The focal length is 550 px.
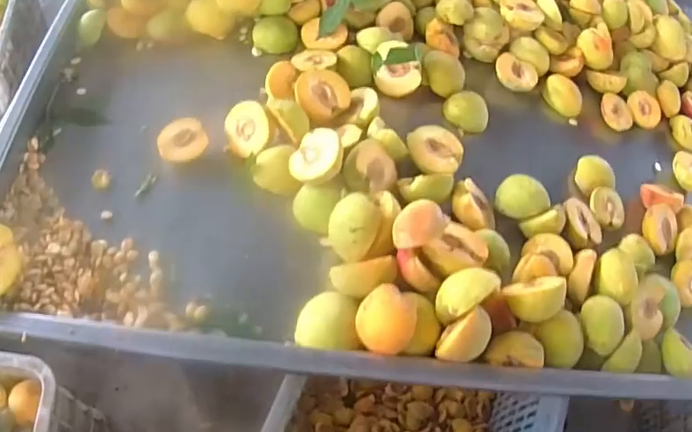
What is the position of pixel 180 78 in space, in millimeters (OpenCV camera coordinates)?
(-216, -192, 702)

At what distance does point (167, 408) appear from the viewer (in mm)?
829

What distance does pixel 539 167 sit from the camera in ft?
2.546

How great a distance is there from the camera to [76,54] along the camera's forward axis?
0.691 metres

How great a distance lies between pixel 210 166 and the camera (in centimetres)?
60.9

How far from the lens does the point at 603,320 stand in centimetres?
51.3

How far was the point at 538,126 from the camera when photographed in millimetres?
782

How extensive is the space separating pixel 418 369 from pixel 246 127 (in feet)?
1.059

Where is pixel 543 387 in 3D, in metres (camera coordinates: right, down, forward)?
(0.190, 0.149, 0.467)

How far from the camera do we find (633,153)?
780 millimetres

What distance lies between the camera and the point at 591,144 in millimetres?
781

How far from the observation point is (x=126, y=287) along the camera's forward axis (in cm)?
49.8

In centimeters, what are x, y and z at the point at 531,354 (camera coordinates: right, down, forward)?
(17.8, 12.0, 47.9)
